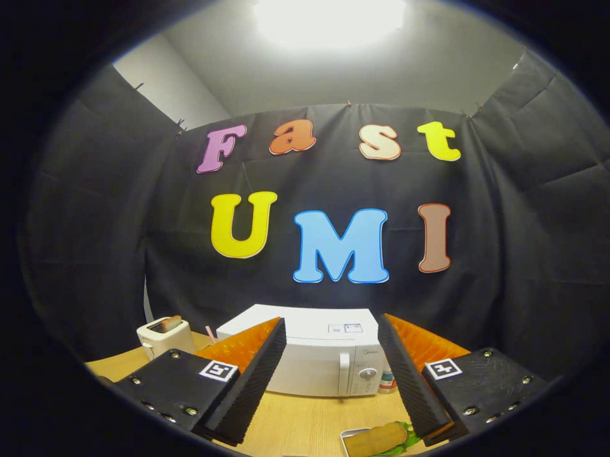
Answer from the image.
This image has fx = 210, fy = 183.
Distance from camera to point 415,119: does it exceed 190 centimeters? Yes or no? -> no
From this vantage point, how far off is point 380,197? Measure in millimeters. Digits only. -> 735
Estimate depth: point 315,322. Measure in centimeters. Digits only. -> 51.7
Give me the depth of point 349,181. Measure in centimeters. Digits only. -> 77.8
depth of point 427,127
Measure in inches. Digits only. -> 30.2
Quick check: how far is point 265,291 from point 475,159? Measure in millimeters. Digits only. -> 1123
